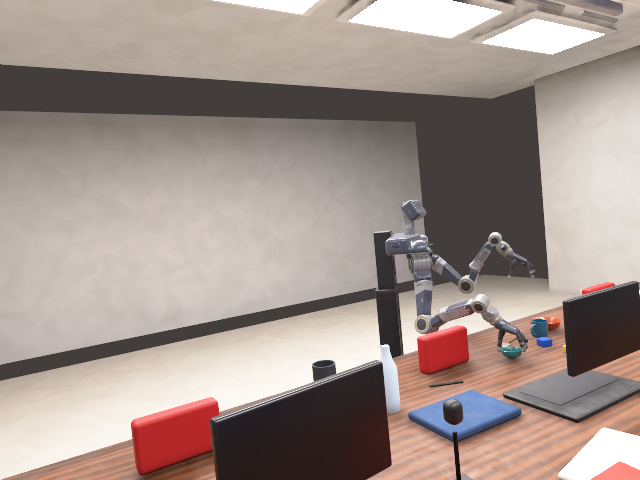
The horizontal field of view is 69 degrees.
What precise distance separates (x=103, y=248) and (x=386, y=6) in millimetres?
4941

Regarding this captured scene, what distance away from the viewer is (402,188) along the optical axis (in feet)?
30.853

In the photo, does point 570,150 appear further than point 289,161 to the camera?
No

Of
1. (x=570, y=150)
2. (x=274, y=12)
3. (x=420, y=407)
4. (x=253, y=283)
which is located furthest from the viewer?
(x=253, y=283)

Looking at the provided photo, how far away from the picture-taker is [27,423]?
388.4 centimetres

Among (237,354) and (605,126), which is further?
(605,126)

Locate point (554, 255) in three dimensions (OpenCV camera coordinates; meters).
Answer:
(3.503, 0.232, 7.004)

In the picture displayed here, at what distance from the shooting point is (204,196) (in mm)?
7312

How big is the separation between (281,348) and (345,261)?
3.503 m

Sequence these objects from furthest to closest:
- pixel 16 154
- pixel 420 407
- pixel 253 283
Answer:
pixel 253 283 > pixel 16 154 > pixel 420 407

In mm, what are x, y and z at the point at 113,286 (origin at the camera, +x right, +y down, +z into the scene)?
(-2918, 657, 6625)

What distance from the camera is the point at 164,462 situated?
1.401m

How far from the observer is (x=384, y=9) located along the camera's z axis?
12.643 ft

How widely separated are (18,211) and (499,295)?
6.840 metres

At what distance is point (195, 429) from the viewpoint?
145.0 cm

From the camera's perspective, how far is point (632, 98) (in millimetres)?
5886

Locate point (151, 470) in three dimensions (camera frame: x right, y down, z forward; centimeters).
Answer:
(-49.7, 68.0, 138.2)

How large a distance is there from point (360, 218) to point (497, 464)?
25.180ft

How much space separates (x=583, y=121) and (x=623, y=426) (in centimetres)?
612.1

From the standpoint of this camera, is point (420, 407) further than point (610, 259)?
No

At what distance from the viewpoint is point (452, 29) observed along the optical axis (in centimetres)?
444.4

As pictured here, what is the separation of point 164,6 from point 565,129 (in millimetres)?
5595

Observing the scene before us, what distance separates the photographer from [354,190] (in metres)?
8.794
